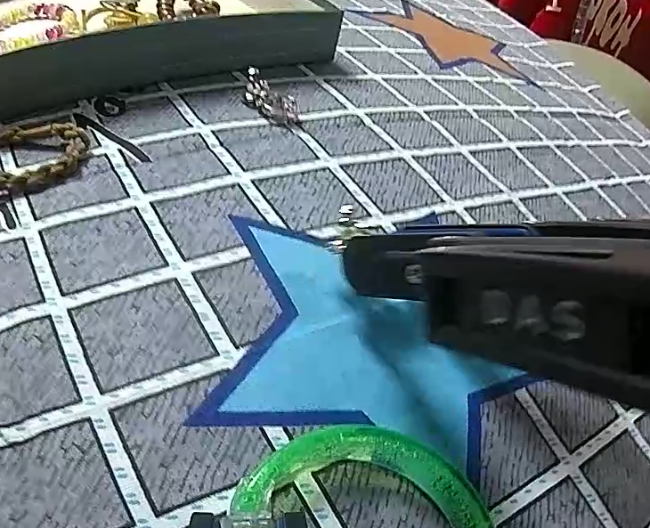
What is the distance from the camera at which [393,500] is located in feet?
0.464

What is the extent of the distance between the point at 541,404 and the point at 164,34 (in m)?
0.233

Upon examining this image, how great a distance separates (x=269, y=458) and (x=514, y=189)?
0.203m

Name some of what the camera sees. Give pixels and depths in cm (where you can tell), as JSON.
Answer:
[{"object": "green translucent bangle", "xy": [458, 501]}, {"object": "blue star", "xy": [333, 350], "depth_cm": 17.3}, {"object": "shallow grey tray", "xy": [66, 65], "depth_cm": 22.6}, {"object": "small silver pendant", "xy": [271, 99], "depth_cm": 27.2}, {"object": "braided brown bracelet", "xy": [17, 167]}]

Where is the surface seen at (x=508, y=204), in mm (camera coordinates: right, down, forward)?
(91, -33, 264)

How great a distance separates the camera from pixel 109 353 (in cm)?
15.1

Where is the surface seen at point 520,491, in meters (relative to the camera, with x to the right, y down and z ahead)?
(0.063, 0.067, 0.154)

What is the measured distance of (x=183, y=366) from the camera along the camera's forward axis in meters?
0.155

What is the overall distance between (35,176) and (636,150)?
0.423 meters

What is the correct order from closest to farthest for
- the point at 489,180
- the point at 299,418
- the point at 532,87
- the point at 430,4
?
the point at 299,418 → the point at 489,180 → the point at 532,87 → the point at 430,4

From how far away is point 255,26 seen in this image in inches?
10.89

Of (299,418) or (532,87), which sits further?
(532,87)

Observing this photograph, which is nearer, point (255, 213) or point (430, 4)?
point (255, 213)

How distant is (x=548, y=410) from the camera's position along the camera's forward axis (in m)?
0.179

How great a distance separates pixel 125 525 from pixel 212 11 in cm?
30.0

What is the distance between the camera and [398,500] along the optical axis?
0.142m

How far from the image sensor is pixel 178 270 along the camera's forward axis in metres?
0.180

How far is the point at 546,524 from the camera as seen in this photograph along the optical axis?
0.147 meters
